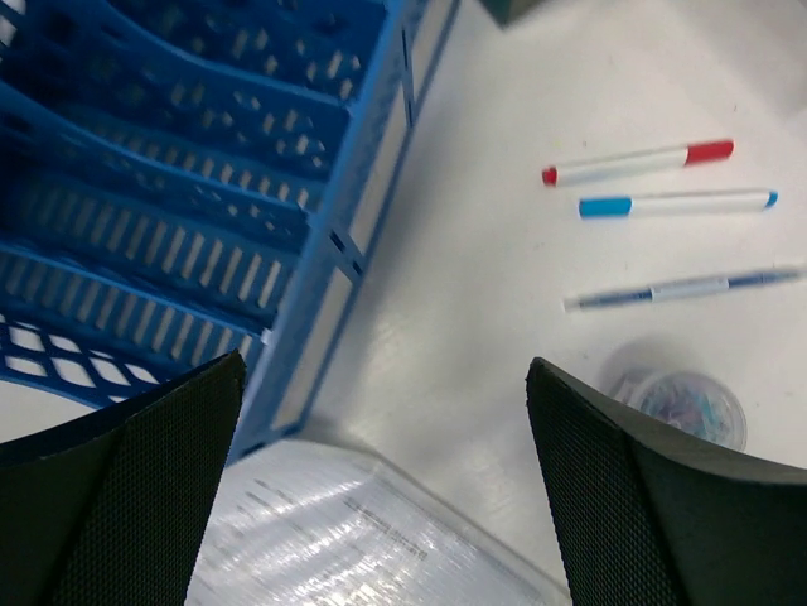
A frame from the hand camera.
Question: To come at the red marker at (679,157) from its side facing the gripper, should you approach it from its right or left, in the camera's view?
Answer: left

Question: Is the blue marker at (701,287) farther from the right or left edge of the photo?
Answer: left

Question: What sign is the blue marker at (701,287)'s horizontal offset from centre if rightward counts as positive, negative or positive?
Answer: positive

Question: If you swept your eyes up from the bottom edge of the picture, which of the red marker at (679,157) or the blue marker at (701,287) would you come to first?
Answer: the blue marker

